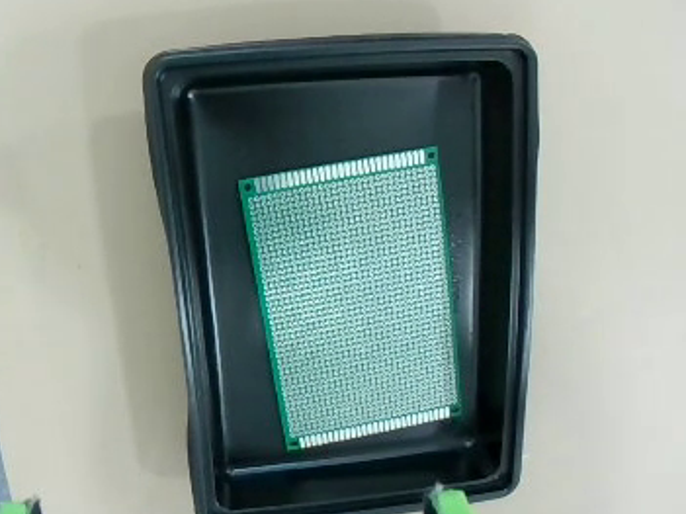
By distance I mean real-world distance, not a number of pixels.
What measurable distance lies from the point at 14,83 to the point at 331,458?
0.676 ft

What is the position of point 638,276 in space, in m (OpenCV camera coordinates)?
(0.141, 0.008, 0.315)

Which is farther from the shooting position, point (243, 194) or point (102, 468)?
point (102, 468)

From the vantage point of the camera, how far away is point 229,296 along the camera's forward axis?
276 mm

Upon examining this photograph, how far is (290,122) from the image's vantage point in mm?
263

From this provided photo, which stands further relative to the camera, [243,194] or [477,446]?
[477,446]

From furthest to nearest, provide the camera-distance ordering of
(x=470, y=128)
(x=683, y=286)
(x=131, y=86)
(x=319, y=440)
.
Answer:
(x=683, y=286)
(x=319, y=440)
(x=470, y=128)
(x=131, y=86)

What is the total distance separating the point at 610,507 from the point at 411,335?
16.5cm

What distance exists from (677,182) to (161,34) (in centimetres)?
23.8

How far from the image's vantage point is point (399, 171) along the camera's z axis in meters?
0.28

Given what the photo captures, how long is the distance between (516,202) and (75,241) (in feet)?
0.56

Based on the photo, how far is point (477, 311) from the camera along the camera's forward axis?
295 mm

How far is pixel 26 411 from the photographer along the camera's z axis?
27.4 centimetres

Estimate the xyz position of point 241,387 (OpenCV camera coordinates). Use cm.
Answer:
(-4.2, 5.5, 28.7)

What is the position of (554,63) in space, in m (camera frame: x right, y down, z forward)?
(0.091, -0.081, 0.282)

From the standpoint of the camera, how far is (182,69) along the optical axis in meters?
0.22

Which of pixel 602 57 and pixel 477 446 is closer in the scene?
pixel 602 57

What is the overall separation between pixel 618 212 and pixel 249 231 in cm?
16.6

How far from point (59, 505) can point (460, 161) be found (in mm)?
231

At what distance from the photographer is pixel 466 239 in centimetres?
28.9

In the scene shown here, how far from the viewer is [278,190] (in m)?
0.27

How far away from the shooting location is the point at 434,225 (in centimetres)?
28.5

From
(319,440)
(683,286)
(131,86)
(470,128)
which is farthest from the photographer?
(683,286)
